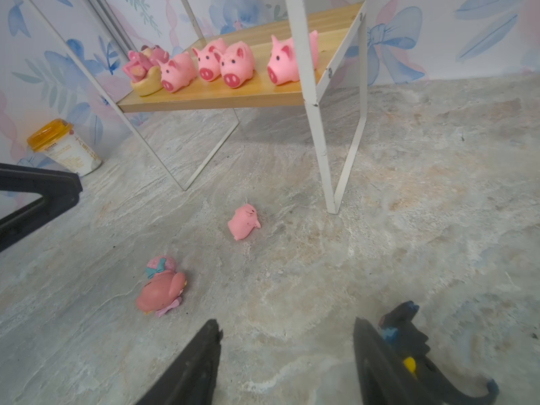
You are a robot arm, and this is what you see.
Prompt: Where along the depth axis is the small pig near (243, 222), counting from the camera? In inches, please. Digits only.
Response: 11.9

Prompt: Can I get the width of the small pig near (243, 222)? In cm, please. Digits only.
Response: 4.1

